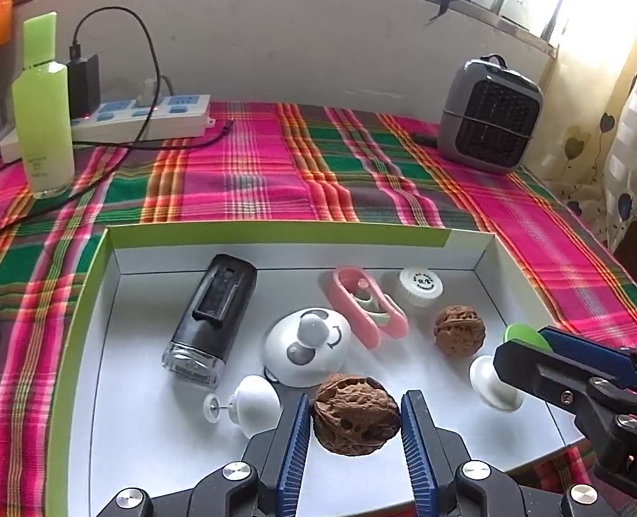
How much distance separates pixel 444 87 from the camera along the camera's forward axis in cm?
56.3

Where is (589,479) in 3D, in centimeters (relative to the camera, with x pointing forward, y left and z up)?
(13.0, -14.9, -11.8)

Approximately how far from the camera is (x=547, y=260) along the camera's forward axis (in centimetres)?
28.3

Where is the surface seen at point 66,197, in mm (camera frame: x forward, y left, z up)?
(248, 212, 59)

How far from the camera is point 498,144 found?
37.8cm

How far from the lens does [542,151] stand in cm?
60.9

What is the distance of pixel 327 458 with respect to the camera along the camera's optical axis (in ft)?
0.440

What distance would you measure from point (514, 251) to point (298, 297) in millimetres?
196

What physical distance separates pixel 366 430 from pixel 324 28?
546 millimetres

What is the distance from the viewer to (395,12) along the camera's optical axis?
0.466m

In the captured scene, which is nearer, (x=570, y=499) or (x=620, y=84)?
(x=570, y=499)

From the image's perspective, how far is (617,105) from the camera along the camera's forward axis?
18.73 inches

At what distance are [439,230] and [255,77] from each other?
0.421 meters

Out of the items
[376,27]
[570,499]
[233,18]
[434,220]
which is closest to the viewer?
[570,499]

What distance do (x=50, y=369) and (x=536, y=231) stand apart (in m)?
0.410

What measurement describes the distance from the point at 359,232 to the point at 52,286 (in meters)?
0.190

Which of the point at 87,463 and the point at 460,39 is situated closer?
the point at 87,463

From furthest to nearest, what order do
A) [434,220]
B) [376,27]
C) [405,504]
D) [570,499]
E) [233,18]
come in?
[376,27], [233,18], [434,220], [405,504], [570,499]

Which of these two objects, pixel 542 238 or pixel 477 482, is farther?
pixel 542 238

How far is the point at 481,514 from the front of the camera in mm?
54

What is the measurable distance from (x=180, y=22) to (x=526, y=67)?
60.7 centimetres

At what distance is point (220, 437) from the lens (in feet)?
0.438

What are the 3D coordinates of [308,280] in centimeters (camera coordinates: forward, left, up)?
(21.0, 0.6, -1.3)
